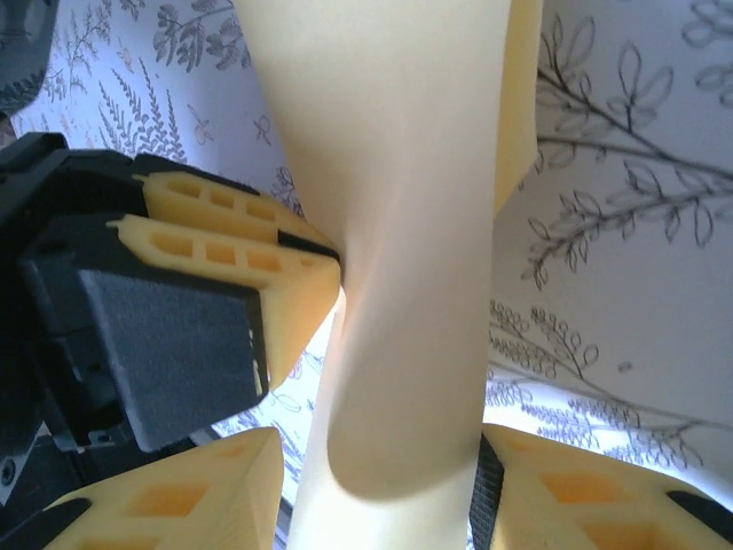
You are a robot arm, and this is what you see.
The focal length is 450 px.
Query: how far is the paper near [383, 91] in front of gripper along the direction its pointing
Report lengths in centimeters.
Result: 4.5
Query: How far vertically does the paper near [383, 91] sit from the gripper's forward line, in the gripper's own frame? Report lengths in centimeters. Count down as positive.
Result: -6.6
Query: teleop check: sideways distance from claw to the paper near [383, 91]? Report lengths in centimeters. Positive means right.
Result: 0.2
